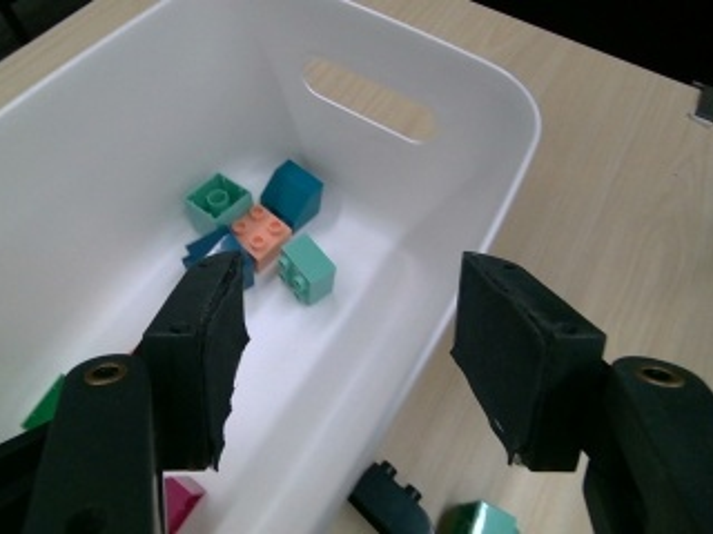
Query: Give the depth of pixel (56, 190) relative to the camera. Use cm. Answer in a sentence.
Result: The distance between the lens and pixel (56, 190) is 21.7 centimetres.
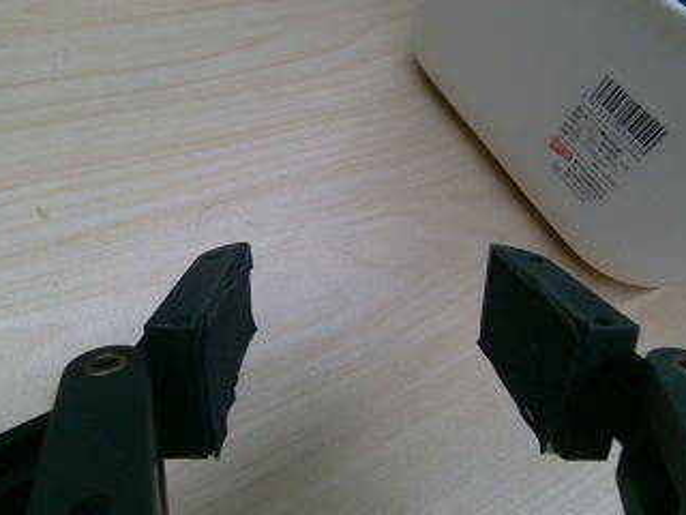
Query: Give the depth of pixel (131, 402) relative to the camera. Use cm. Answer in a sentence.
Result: The distance between the lens and pixel (131, 402) is 5.8 centimetres.
